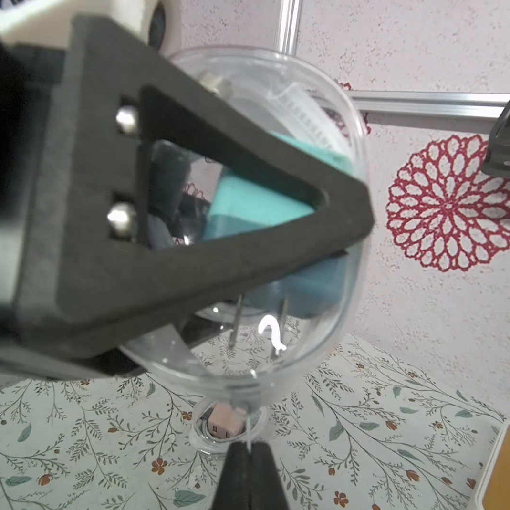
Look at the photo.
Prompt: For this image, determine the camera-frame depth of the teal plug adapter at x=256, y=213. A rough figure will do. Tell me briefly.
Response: Its depth is about 3 inches.

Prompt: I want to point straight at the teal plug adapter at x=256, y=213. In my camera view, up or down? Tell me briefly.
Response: In the picture, up.

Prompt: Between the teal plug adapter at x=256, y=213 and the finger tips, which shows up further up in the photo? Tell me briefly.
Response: In the photo, the teal plug adapter at x=256, y=213 appears further up.

